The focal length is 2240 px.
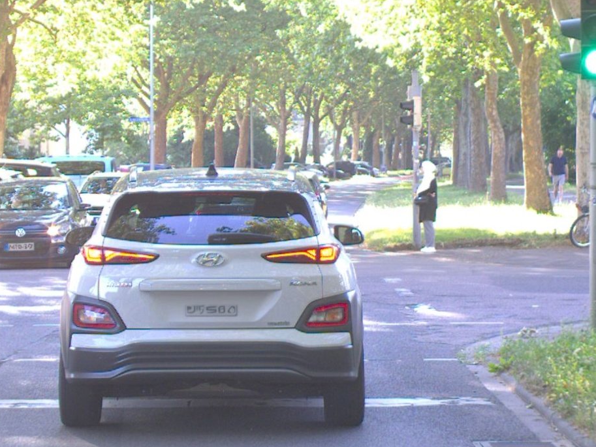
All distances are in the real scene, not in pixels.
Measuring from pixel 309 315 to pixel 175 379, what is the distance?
83 cm

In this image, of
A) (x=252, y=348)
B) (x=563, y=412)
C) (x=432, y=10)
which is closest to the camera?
(x=252, y=348)

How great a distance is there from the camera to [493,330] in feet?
70.7

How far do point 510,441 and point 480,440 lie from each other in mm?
264

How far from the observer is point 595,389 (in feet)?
45.2

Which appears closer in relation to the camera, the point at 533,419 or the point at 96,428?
the point at 96,428

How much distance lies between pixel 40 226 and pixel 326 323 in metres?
23.3

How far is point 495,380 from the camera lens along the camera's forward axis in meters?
16.4

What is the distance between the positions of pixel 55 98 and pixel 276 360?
55411mm

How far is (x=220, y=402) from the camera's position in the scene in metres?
13.3

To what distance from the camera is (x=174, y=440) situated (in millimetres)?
12810

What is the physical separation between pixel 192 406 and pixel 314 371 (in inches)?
43.9

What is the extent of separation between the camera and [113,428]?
1308 centimetres

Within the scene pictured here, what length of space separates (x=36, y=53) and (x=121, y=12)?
13.7 ft

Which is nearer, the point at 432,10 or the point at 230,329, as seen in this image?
the point at 230,329

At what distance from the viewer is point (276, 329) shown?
1246 cm

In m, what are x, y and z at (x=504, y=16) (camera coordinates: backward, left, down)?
(-62.12, -5.74, -5.70)

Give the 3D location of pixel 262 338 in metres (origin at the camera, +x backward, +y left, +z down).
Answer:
(-12.43, 0.20, 0.63)

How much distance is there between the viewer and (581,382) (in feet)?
47.9

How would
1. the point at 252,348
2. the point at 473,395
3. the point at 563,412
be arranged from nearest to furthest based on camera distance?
1. the point at 252,348
2. the point at 563,412
3. the point at 473,395

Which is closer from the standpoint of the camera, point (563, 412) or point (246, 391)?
point (246, 391)

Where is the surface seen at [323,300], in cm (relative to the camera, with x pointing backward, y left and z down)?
(-1248, -14, 42)

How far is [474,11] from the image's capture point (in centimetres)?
6356
